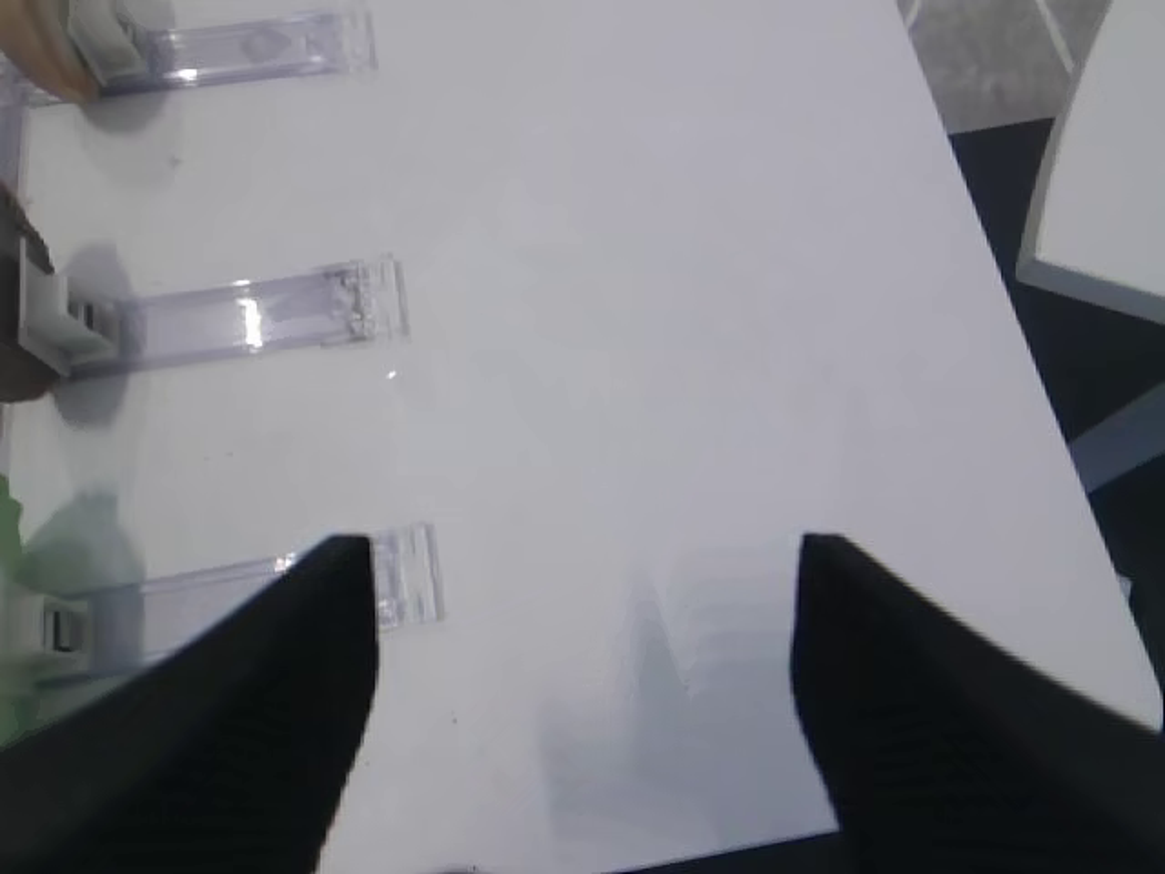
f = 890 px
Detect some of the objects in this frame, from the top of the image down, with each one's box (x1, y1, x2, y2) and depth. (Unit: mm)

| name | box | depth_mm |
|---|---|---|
| white table | [11, 0, 1161, 874] | 403 |
| white table | [1018, 0, 1165, 322] | 498 |
| clear plastic strip | [27, 4, 377, 106] | 447 |
| clear plastic strip | [0, 60, 27, 195] | 427 |
| white plastic block | [18, 240, 120, 377] | 349 |
| clear plastic strip | [71, 257, 408, 381] | 395 |
| green object | [0, 475, 22, 579] | 324 |
| clear plastic strip | [38, 524, 444, 690] | 340 |

